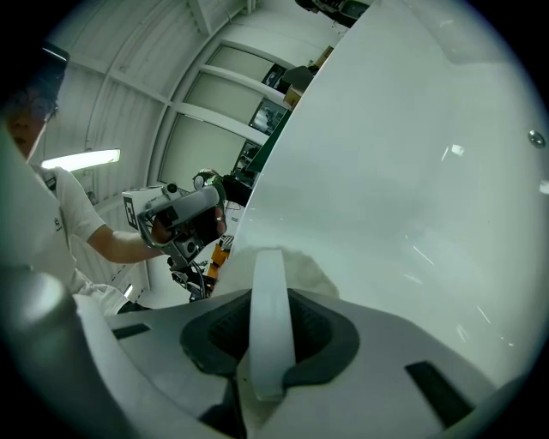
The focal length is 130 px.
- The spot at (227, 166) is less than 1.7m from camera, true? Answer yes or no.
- No.
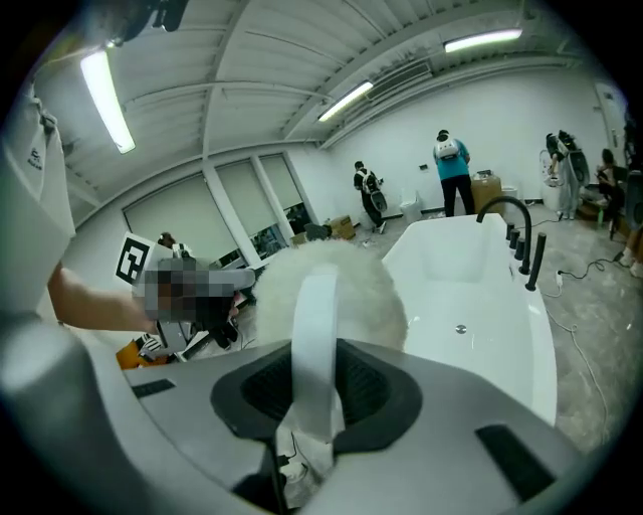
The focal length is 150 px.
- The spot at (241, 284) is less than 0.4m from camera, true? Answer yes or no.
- Yes.
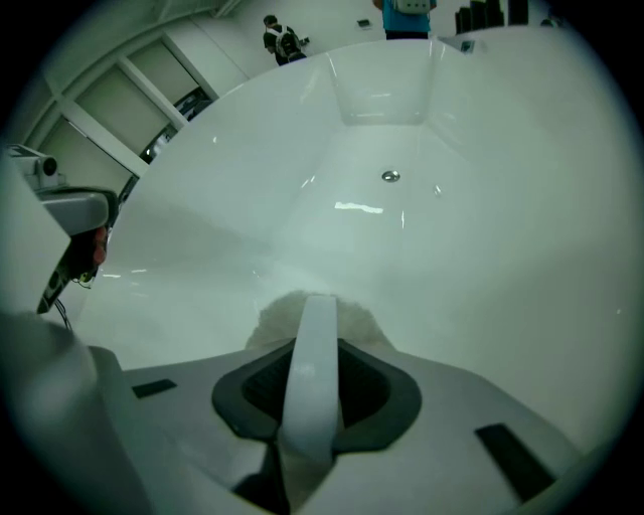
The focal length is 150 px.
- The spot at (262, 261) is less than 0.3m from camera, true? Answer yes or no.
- No.
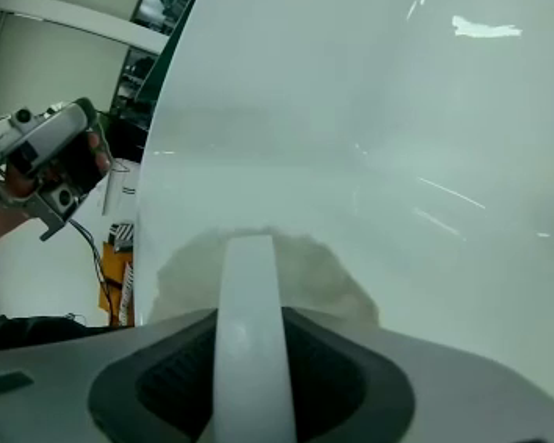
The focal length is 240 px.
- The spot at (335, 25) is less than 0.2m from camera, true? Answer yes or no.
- No.
